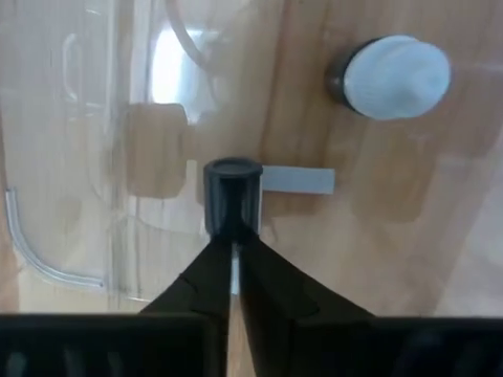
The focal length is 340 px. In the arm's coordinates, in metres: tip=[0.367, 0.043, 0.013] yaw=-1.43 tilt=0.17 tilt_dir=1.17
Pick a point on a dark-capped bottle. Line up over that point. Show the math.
Dark-capped bottle: pixel (232, 193)
Spot straight below the gripper: (241, 227)
Offset right in the picture ≈ -0.001 m
Offset up in the picture ≈ 0.020 m
Picture right, in the arm's axes = (cos(yaw), sin(yaw)) = (cos(-1.43), sin(-1.43)) = (0.140, -0.990)
Picture up, in the arm's axes = (-sin(yaw), cos(yaw)) = (0.990, 0.140)
Move = offset right × picture right + offset up × picture up = -0.001 × (0.140, -0.990) + 0.020 × (0.990, 0.140) = (0.020, 0.004) m
Goal = tip + move = (0.367, 0.043) + (0.020, 0.004) = (0.387, 0.047) m
Length of the move = √(0.020² + 0.004²) = 0.02040 m
Already lined up (within 0.02 m)? 0.02040 ≥ 0.02, so no
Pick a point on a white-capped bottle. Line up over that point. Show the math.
White-capped bottle: pixel (390, 76)
Spot straight below the gripper: (241, 227)
Offset right in the picture ≈ 0.037 m
Offset up in the picture ≈ 0.052 m
Picture right, in the arm's axes = (cos(yaw), sin(yaw)) = (cos(-1.43), sin(-1.43)) = (0.140, -0.990)
Picture up, in the arm's axes = (-sin(yaw), cos(yaw)) = (0.990, 0.140)
Move = offset right × picture right + offset up × picture up = 0.037 × (0.140, -0.990) + 0.052 × (0.990, 0.140) = (0.057, -0.029) m
Goal = tip + move = (0.367, 0.043) + (0.057, -0.029) = (0.424, 0.014) m
Length of the move = √(0.057² + (-0.029)²) = 0.064 m
Already lined up (within 0.02 m)? 0.064 ≥ 0.02, so no
